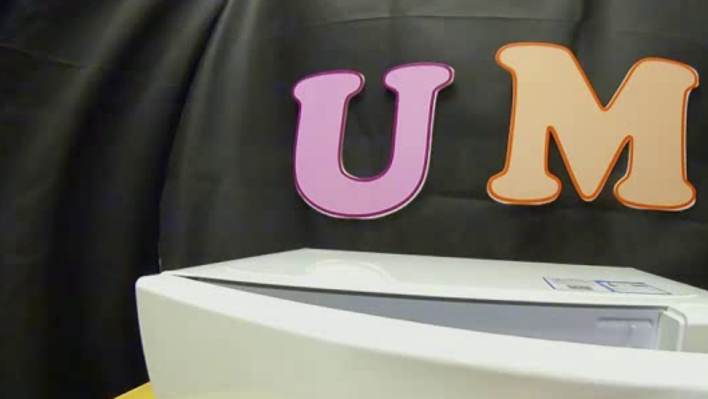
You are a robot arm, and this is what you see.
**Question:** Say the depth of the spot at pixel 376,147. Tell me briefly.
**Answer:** The camera sees the spot at pixel 376,147 at a depth of 0.715 m.

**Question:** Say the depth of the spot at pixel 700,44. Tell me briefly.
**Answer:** The camera sees the spot at pixel 700,44 at a depth of 0.526 m.

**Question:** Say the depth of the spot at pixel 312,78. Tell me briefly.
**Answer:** The camera sees the spot at pixel 312,78 at a depth of 0.784 m.

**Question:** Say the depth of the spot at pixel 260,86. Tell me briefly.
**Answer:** The camera sees the spot at pixel 260,86 at a depth of 0.845 m.

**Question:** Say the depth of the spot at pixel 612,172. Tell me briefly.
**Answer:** The camera sees the spot at pixel 612,172 at a depth of 0.560 m.

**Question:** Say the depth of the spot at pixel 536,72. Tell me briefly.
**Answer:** The camera sees the spot at pixel 536,72 at a depth of 0.613 m.

